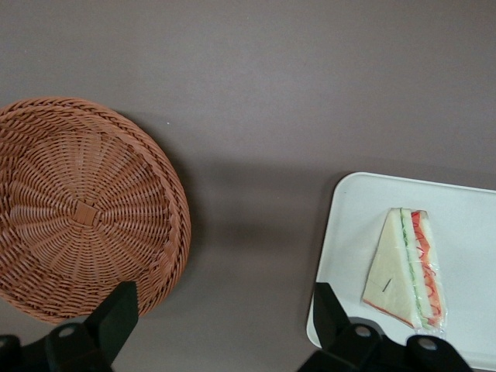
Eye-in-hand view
Is the tray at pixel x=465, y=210 left or right of the gripper, and by how much? (in meters) No need to be exact. Just the number. Count right as positive.
Answer:
0.30
How far in front of the tool tip does the tray sit along the gripper's axis, ignoring sideways offset? (in meters) No need to be exact. Just the number.
Answer:
0.23
After a 0.1 meters push forward along its pointing axis, is the end effector still shy of the basket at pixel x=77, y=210? (Y/N)
Answer:
Y
left/right distance from the fingertips to the basket
(in meters) No need to be exact. Just the number. Positive means right.
Answer:
-0.22
